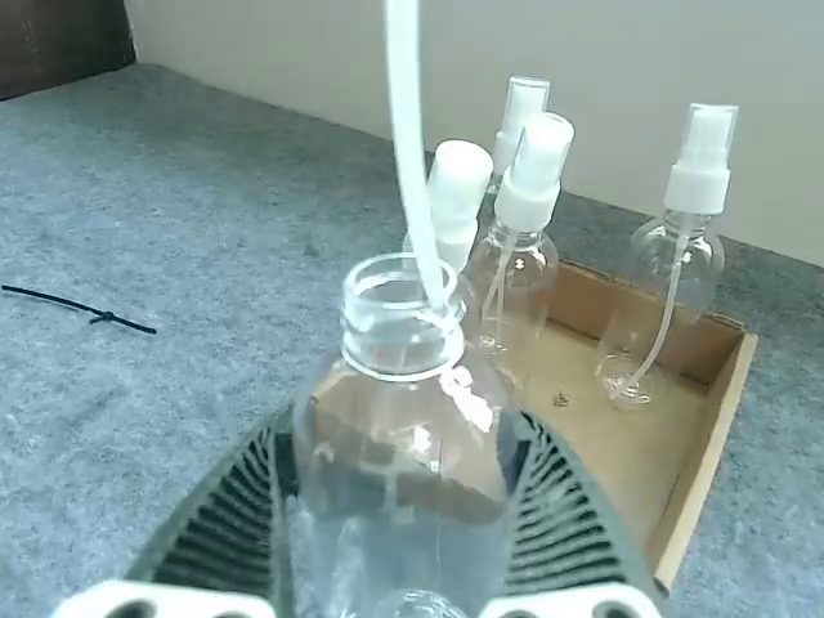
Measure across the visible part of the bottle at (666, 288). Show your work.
Actual size ≈ 14.8 cm
Edge pixels: (629, 409), (722, 106)
Size in the image = √((722 − 629)² + (409 − 106)²) = 317 px
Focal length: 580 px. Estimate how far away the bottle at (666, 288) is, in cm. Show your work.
Depth = focal length × actual size ÷ size in the image = 580 × 14.8 ÷ 317 = 27.1 cm
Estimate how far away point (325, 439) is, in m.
0.10
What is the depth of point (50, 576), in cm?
21.5
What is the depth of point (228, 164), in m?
0.49
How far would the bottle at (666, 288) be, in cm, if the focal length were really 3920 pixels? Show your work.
Depth = focal length × actual size ÷ size in the image = 3920 × 14.8 ÷ 317 = 183.0 cm
